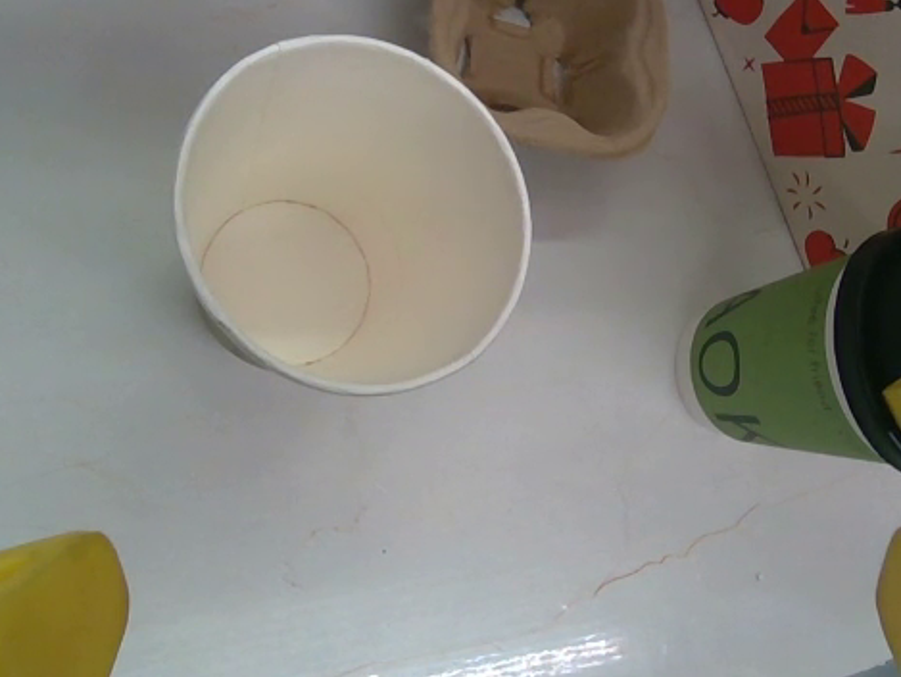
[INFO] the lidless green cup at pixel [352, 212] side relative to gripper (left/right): left
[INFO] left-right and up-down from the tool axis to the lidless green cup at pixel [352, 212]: 2.0 inches left / 0.9 inches down
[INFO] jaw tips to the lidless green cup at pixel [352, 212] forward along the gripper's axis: 7.4 inches
